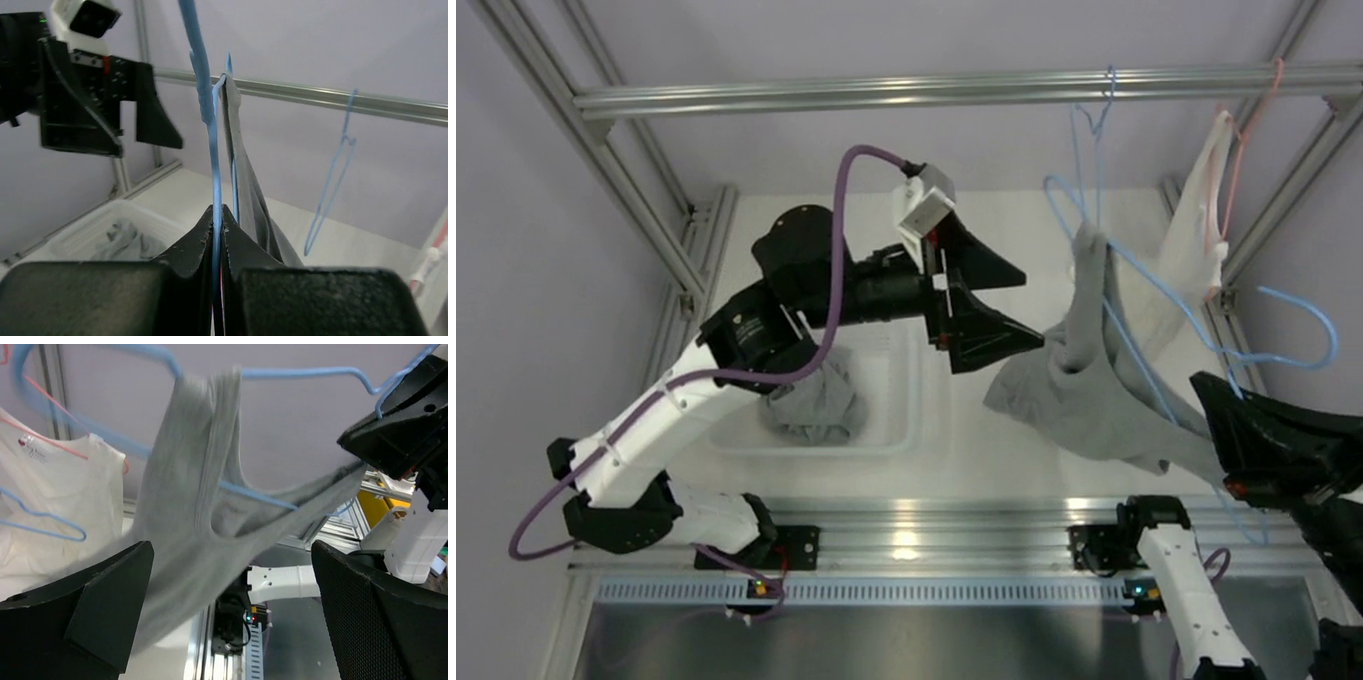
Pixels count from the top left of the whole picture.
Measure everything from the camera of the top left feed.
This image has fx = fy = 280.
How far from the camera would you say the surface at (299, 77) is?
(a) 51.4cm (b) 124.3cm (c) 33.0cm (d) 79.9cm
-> d
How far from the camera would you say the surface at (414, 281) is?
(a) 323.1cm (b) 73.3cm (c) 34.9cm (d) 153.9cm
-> c
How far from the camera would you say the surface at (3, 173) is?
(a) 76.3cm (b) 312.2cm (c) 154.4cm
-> a
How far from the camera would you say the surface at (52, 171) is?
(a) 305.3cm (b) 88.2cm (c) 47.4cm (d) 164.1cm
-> b
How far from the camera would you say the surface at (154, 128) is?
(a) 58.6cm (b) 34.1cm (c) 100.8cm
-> b
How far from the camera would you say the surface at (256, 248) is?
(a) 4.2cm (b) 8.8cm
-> b
